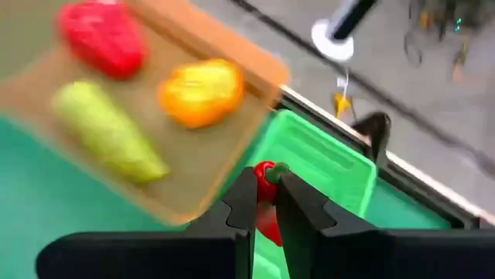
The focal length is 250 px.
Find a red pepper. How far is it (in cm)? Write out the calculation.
Pixel: (97, 25)
Opposite edges: (76, 55), (131, 19)
Size in the image = √((131 − 76)² + (55 − 19)²) = 66 px
True size ≈ 6.7 cm
Depth = focal length × true size / size in the image = 250 × 6.7 / 66 = 25.4 cm
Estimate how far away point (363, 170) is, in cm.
25.8
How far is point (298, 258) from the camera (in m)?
0.08
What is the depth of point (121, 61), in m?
0.25
